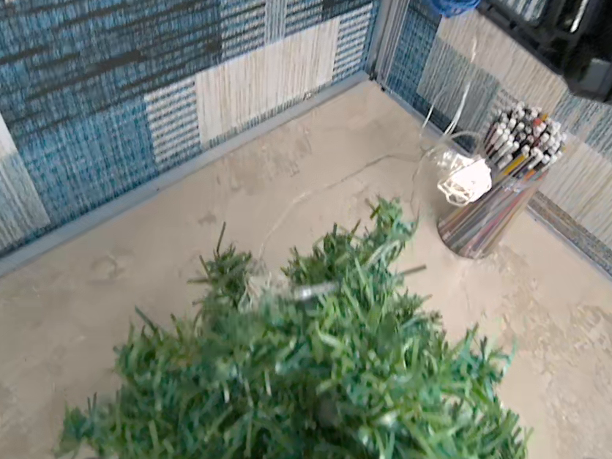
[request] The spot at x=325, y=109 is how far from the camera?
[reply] 77.2 cm
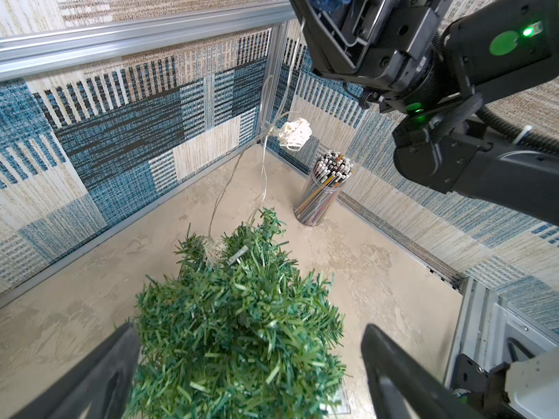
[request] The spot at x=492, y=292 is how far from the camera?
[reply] 68.3 cm
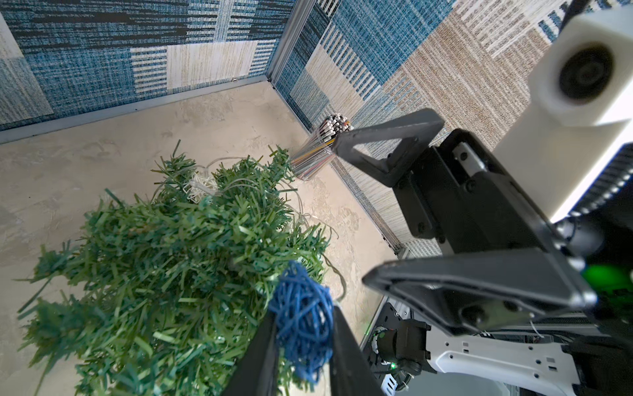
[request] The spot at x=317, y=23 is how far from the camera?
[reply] 61.3 cm
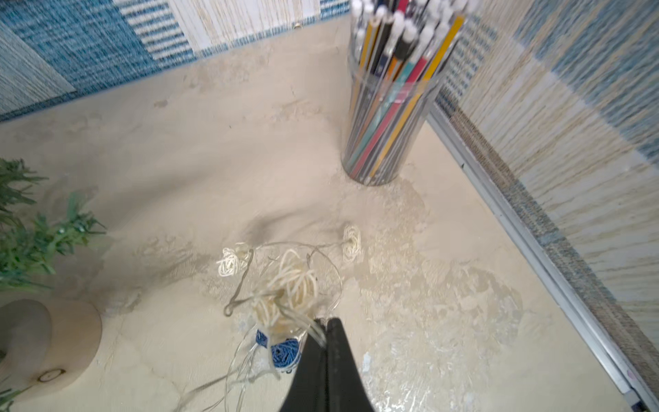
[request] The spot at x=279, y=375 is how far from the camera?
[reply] 23.1 cm
